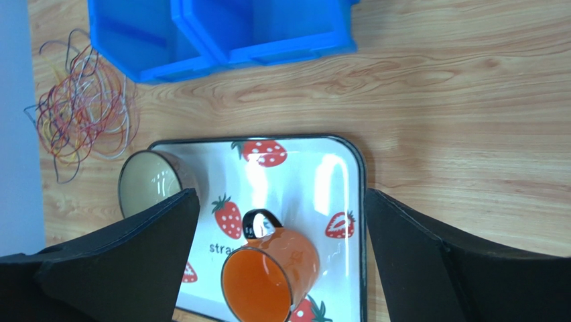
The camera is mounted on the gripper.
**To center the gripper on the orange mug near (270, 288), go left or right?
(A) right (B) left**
(B)

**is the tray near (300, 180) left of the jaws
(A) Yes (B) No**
(B)

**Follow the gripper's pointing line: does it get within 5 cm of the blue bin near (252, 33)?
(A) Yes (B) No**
(B)

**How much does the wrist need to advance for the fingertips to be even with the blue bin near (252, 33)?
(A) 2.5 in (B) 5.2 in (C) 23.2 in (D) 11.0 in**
(D)

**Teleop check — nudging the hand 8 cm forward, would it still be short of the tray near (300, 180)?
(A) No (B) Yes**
(B)

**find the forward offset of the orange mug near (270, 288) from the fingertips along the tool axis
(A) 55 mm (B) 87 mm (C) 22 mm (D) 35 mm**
(C)

